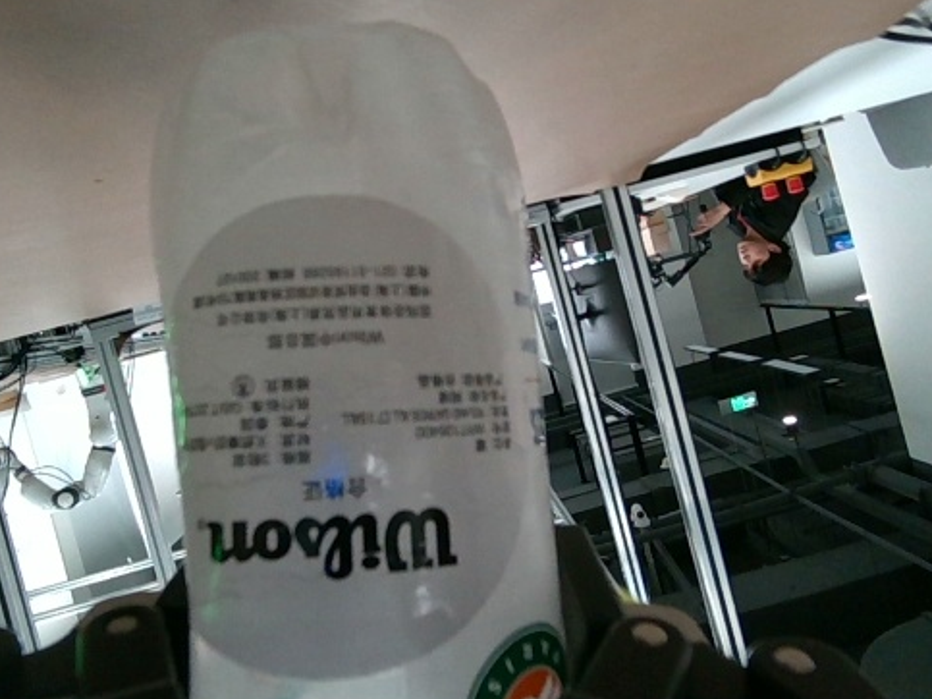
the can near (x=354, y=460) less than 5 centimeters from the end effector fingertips no
